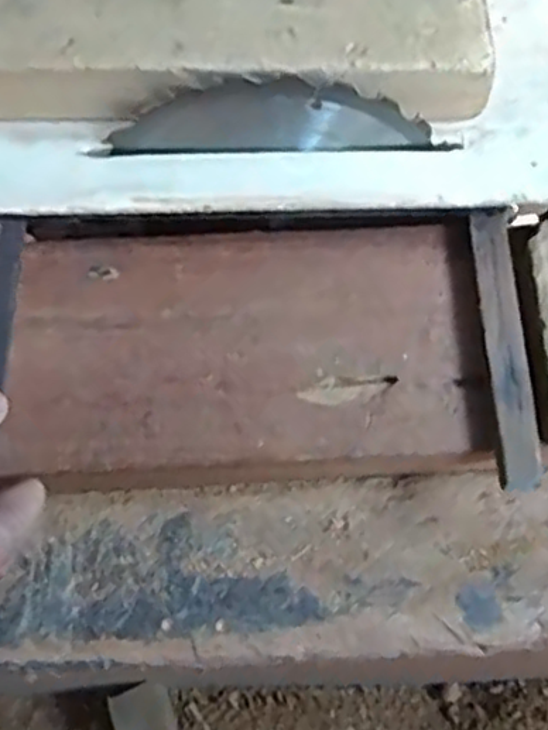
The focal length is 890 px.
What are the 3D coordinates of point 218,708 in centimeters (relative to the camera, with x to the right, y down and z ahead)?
(-4.3, 26.7, 71.5)

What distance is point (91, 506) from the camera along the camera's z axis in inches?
15.56

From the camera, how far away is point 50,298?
39.8 centimetres

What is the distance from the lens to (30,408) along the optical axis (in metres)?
0.38

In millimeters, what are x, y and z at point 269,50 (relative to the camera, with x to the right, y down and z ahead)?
(-2, -135, 373)

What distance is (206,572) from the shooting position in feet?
1.25

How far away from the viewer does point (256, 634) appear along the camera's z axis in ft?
1.22

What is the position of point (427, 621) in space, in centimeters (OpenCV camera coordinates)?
(6.4, 10.6, 37.3)

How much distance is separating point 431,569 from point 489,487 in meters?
0.04

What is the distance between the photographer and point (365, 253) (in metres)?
0.40

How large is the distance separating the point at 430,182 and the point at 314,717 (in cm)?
48.4

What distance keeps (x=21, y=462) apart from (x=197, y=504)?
3.02 inches

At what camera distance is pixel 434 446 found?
0.36 m

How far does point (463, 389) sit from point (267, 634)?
0.426 ft

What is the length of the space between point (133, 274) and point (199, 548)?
124mm

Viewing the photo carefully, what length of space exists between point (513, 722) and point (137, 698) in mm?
289

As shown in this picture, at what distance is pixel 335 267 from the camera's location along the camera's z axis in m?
0.40

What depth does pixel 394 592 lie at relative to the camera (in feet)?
1.24
